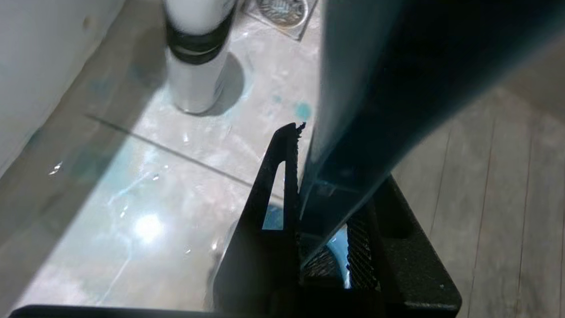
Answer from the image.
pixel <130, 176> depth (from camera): 381 millimetres.
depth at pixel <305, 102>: 470 millimetres.
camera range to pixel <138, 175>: 384 millimetres.
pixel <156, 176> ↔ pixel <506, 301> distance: 522 millimetres.
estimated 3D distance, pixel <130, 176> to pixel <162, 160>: 39 millimetres.
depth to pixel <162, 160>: 395 millimetres.
